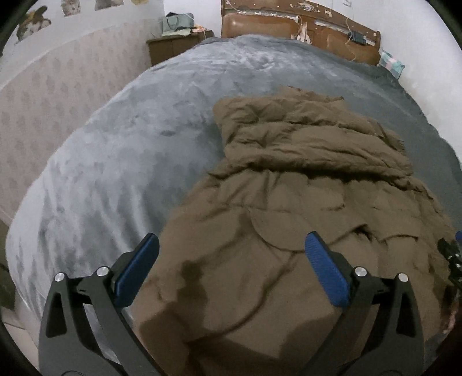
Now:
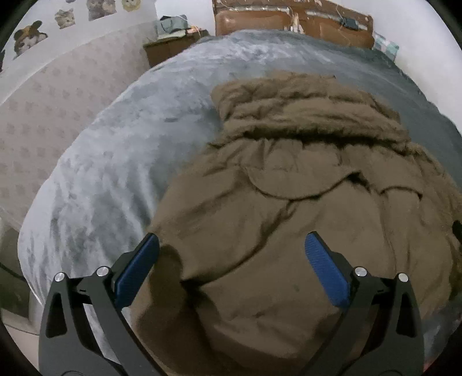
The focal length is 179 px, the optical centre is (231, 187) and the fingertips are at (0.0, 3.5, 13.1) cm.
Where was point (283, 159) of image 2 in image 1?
[287, 198]
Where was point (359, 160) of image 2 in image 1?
[363, 202]
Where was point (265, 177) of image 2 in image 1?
[269, 222]
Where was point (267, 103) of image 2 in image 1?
[274, 129]
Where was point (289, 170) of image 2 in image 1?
[293, 213]
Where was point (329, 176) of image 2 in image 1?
[335, 226]
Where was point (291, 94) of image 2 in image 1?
[299, 119]
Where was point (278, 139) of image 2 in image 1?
[283, 172]
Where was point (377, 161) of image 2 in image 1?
[381, 202]
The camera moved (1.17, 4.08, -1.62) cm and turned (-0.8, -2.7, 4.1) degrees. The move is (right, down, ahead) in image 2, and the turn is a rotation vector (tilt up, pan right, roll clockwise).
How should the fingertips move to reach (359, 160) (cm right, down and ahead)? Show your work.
Same point in image 1: (363, 202)
Lens distortion: too large to triangulate
Estimated depth ≈ 20.6 cm
Right of the camera ≈ 18.3 cm
Down from the camera ≈ -3.8 cm
Offset = (right, down, depth) - fingertips = (18.3, -3.8, 20.6) - (0.0, 3.5, 13.1) = (18.3, -7.3, 7.5) cm
If I closed now, would that point be between the fingertips? no
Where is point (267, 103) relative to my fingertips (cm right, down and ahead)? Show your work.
Same point in image 1: (274, 129)
Lens distortion: too large to triangulate
Estimated depth ≈ 26.0 cm
Right of the camera ≈ 5.7 cm
Down from the camera ≈ -13.4 cm
Offset = (right, down, depth) - fingertips = (5.7, -13.4, 26.0) - (0.0, 3.5, 13.1) = (5.7, -16.9, 12.9) cm
If I closed now, would that point be between the fingertips? no
